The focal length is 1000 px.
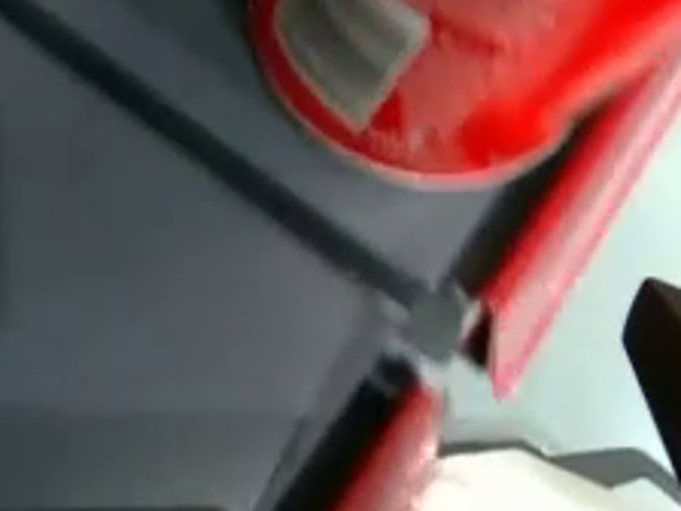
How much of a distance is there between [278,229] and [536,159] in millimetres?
51

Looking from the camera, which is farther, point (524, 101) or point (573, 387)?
point (573, 387)

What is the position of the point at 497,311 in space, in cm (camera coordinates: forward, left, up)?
(19.0, -2.8, -1.1)

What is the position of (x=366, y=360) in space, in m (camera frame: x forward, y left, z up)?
(0.177, -0.004, -0.019)

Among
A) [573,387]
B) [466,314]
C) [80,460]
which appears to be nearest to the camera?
[80,460]

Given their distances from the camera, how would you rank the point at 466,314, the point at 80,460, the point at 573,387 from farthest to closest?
1. the point at 573,387
2. the point at 466,314
3. the point at 80,460

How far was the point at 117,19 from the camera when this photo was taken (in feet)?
0.61

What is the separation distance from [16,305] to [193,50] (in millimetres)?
58

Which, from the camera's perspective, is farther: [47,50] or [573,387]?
[573,387]

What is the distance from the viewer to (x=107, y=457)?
160 mm

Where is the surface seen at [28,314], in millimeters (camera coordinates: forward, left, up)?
(164, 53, -10)

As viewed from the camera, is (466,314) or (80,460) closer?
(80,460)

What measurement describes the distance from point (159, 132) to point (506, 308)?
0.07 meters

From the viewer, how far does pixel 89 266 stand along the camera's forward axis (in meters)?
0.17

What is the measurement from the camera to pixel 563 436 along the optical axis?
1.21 meters

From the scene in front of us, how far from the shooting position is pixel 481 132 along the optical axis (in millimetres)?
176

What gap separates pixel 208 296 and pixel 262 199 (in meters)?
0.02

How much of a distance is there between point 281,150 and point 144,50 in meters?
0.03

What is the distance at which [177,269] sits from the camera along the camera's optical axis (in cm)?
17.4

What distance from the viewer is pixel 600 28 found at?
150 millimetres

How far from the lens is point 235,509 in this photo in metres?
0.16

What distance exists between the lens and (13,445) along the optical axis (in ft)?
0.51
